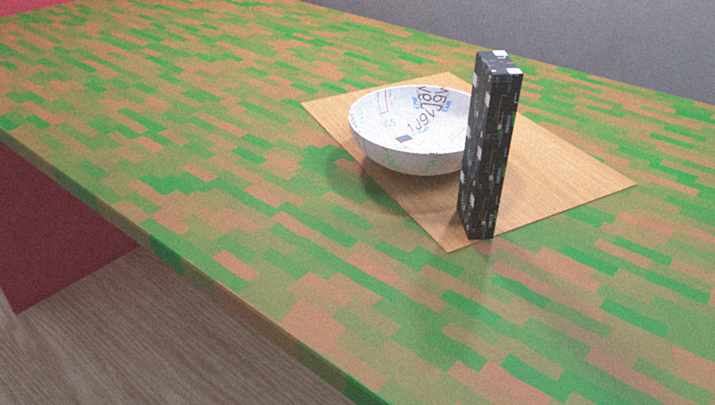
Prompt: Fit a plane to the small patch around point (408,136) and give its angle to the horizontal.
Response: 2 deg

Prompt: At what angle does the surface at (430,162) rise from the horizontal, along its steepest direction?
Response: 77 deg

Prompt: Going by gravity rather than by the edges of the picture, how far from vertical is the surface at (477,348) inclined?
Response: 90 deg

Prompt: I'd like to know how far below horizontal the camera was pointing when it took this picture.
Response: 35 deg

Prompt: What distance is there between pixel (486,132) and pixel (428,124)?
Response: 25 centimetres

